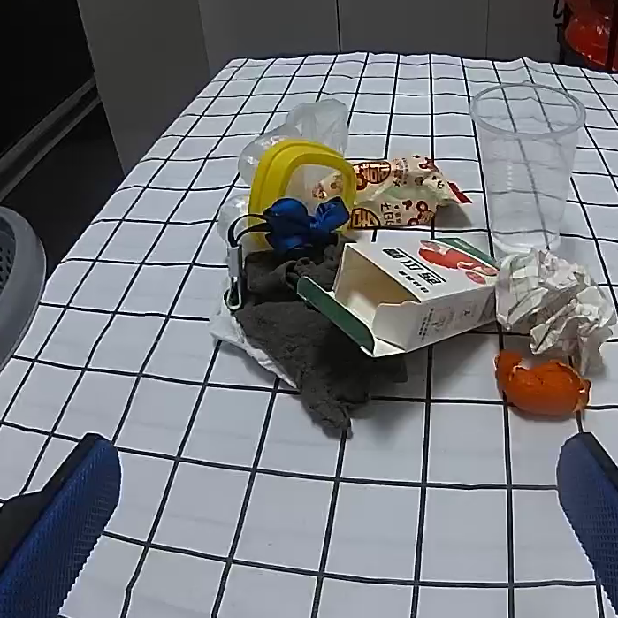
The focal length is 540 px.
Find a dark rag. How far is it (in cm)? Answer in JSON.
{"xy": [319, 354], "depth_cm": 26.7}
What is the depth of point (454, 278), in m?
0.259
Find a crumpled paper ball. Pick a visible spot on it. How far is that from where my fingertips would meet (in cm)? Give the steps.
Where the fingertips would meet: pixel (344, 450), depth ~ 12.9 cm
Crumpled paper ball: pixel (558, 305), depth ~ 25.2 cm
Ahead = object depth - fingertip depth = 25.2 - 12.9 = 12.3 cm
Right of the fingertips ~ 10.6 cm
Down from the fingertips ~ -3.4 cm
Distance = sqrt(ahead**2 + right**2 + down**2) = sqrt(12.3**2 + 10.6**2 + (-3.4)**2) = 16.6 cm
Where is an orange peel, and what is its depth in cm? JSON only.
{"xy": [540, 385], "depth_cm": 24.6}
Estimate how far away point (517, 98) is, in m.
0.317
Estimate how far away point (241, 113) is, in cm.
52.6
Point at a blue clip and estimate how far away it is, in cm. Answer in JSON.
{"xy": [306, 221], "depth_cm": 29.9}
